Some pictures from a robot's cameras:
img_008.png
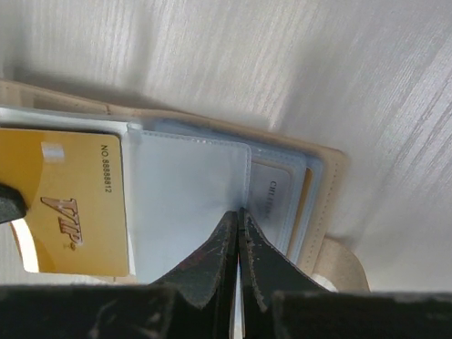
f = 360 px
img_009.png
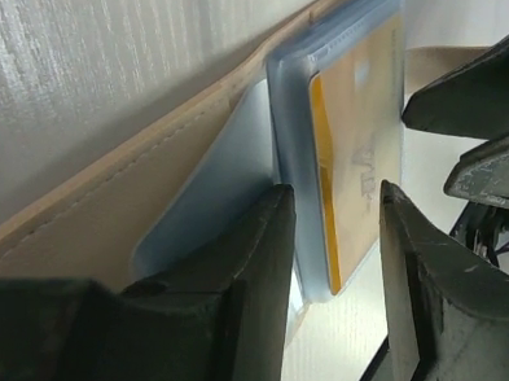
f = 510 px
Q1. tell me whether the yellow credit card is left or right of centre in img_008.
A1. left

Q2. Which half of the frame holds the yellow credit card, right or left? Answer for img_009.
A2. right

